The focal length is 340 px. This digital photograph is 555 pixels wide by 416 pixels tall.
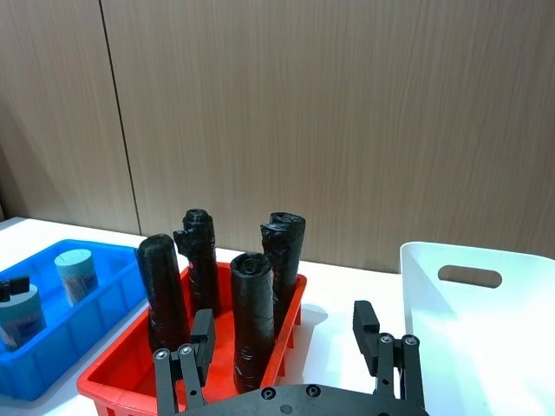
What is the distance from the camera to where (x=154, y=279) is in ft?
1.20

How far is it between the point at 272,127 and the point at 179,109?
183mm

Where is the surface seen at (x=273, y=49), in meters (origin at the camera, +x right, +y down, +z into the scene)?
(-0.004, -0.254, 0.543)

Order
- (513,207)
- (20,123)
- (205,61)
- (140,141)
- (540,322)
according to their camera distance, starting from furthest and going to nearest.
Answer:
(20,123) > (140,141) > (205,61) > (513,207) > (540,322)

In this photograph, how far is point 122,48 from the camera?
0.62 m

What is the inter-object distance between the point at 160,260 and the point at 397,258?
16.35 inches

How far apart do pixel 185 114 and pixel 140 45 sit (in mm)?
143

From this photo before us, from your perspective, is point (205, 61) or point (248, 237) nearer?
point (205, 61)

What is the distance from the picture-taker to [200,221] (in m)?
0.45

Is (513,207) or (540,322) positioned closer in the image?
(540,322)

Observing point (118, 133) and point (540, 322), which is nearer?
point (540, 322)

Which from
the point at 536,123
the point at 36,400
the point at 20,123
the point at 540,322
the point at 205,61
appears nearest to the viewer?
the point at 36,400

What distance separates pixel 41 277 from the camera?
1.778 ft

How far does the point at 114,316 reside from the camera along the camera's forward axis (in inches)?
19.11

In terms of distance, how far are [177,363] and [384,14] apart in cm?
51.9

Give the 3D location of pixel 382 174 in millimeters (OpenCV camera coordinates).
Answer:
(175, -55, 559)

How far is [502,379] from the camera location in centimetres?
40.0

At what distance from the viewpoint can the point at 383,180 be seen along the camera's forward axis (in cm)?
56.2

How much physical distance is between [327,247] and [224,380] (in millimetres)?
311

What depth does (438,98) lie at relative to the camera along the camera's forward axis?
495 millimetres

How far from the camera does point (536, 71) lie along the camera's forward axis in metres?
0.45

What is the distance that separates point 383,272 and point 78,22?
2.391 ft

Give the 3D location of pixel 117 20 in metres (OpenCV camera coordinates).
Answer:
(-0.284, -0.338, 0.606)
